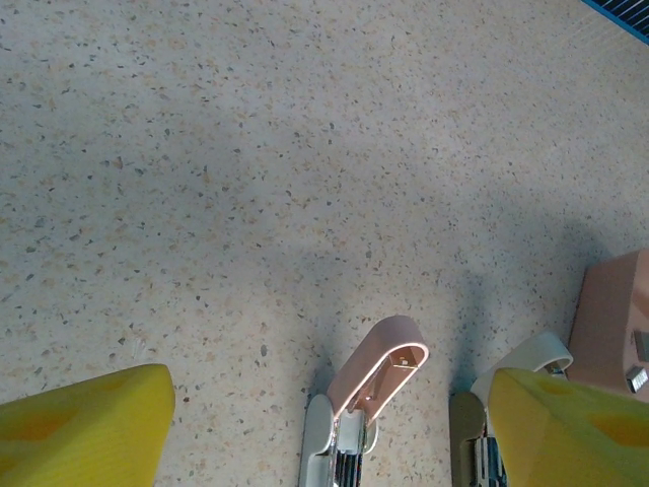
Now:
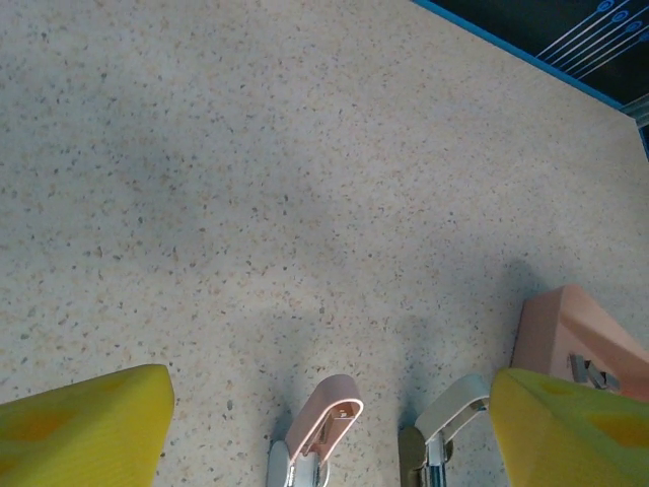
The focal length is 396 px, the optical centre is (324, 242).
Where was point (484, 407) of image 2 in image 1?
[560, 370]
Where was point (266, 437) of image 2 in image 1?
[303, 391]
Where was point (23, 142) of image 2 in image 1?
[34, 28]
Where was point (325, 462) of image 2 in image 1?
[373, 420]
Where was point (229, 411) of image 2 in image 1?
[263, 357]
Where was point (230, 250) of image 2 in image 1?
[268, 176]
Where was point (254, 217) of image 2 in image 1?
[295, 143]
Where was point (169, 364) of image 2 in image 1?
[196, 298]
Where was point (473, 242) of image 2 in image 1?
[532, 198]
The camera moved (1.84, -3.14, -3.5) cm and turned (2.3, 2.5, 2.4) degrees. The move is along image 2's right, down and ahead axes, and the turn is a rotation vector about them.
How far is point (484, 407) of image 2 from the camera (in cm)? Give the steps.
Same point in image 1: (560, 370)
Lens distortion: small
Corrected for the turn = (560, 370) rotated by (-2.3, -2.5, -2.4) degrees = (545, 375)
Parallax in x = 545 - 484 = 61 px
Pixels from centre = 545 - 324 = 221 px
Depth = (focal length * move right - pixels from centre * move ahead) / parallax = (396 * 1.84 - 221 * (-3.5)) / 61 = (728.64 - (-773.5)) / 61 = 1502.14 / 61 = 24.6 cm
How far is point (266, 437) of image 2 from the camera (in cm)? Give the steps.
Same point in image 1: (303, 391)
Lens distortion: small
Corrected for the turn = (303, 391) rotated by (-2.3, -2.5, -2.4) degrees = (292, 411)
Parallax in x = 292 - 266 = 26 px
Pixels from centre = 292 - 324 = -32 px
Depth = (focal length * move right - pixels from centre * move ahead) / parallax = (396 * 1.84 - (-32) * (-3.5)) / 26 = (728.64 - 112) / 26 = 616.64 / 26 = 23.7 cm
